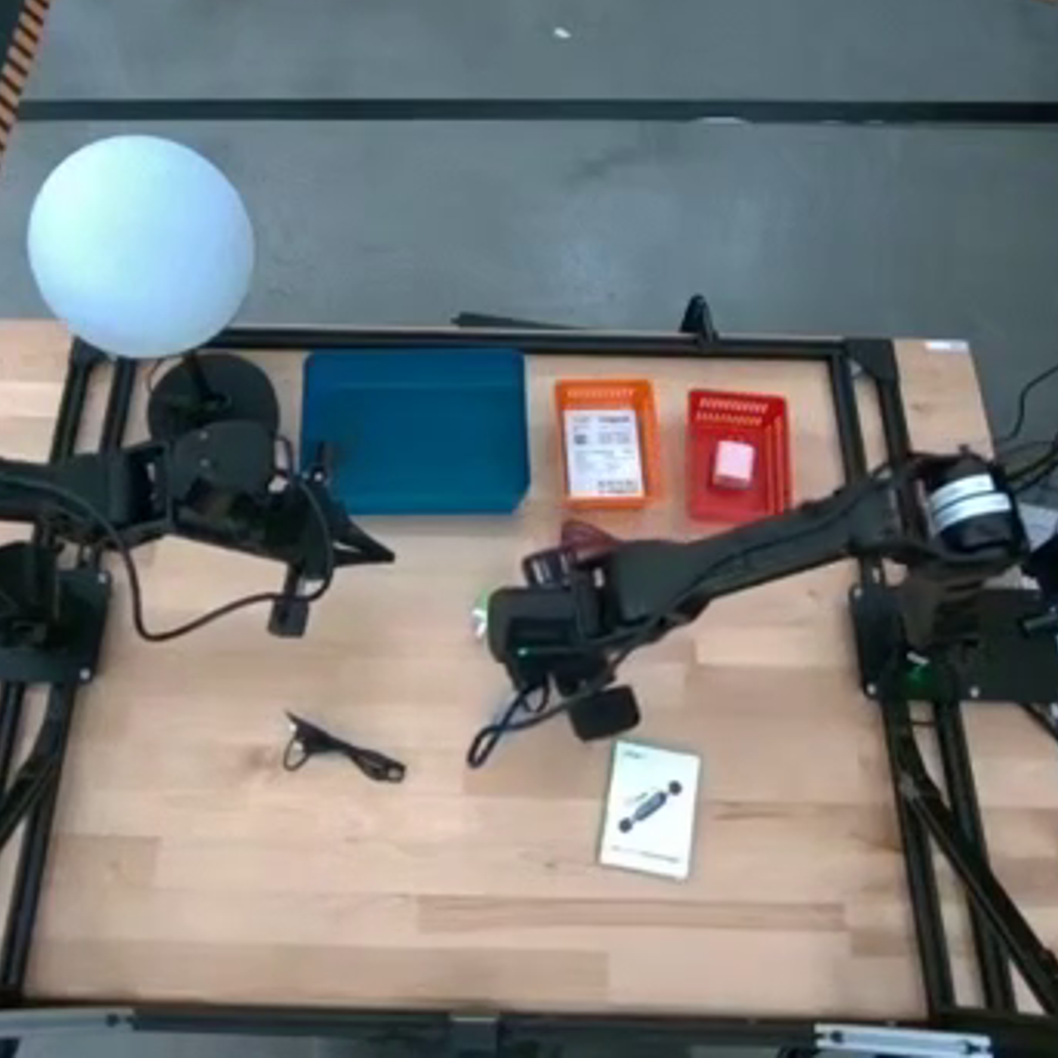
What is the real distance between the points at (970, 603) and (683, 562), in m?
0.285
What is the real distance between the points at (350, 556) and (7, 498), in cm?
28.6
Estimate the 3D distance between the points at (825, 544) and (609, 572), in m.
0.173
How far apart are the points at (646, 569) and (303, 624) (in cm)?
29.2
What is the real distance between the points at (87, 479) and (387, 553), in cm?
26.9
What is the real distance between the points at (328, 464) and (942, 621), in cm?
57.0
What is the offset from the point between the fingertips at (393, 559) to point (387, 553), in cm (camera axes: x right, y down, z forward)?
-0.5, -0.6, -0.9
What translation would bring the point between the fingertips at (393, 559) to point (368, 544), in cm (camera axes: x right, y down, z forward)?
-2.1, -1.5, -2.0
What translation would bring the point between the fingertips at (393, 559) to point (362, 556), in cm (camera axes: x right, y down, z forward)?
-2.6, -0.4, -2.4
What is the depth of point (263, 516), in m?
0.841
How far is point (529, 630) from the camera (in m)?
0.821
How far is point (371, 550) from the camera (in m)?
0.908
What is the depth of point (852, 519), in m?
0.686
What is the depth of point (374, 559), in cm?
89.9
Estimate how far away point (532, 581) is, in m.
0.957
